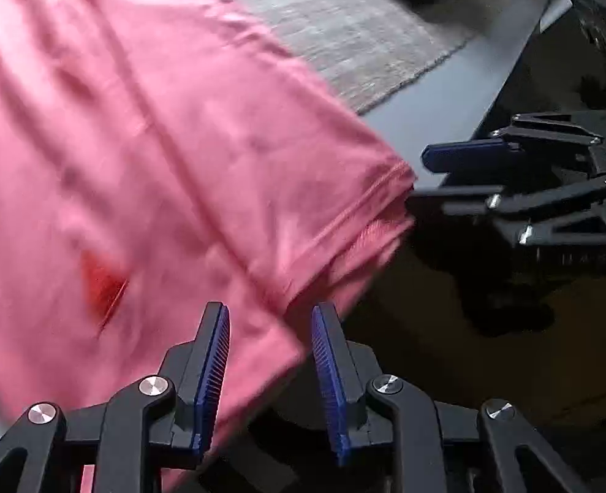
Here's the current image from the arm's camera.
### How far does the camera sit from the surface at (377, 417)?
7.8 centimeters

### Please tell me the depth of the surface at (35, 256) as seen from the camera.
13.1 centimeters

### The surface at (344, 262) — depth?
17.5 centimeters

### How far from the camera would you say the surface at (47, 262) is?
13.2 centimeters

